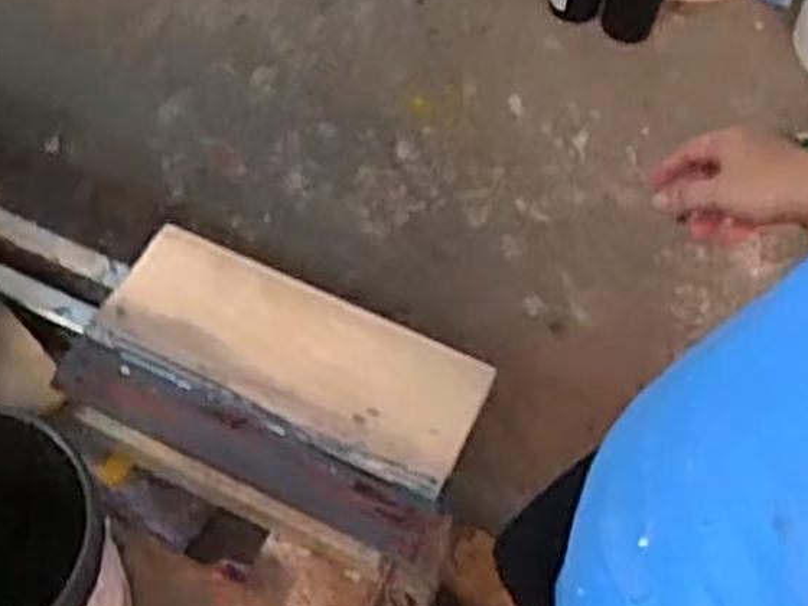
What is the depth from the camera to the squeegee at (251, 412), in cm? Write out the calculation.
Opposite edges: (94, 313), (453, 473)
Physical size across the line of sight ≈ 21.8 cm
Apparent size = √((453 - 94)² + (473 - 313)²) = 393 px
Focal length ≈ 1060 px
Depth = focal length · physical size / apparent size = 1060 · 21.8 / 393 = 58.8 cm
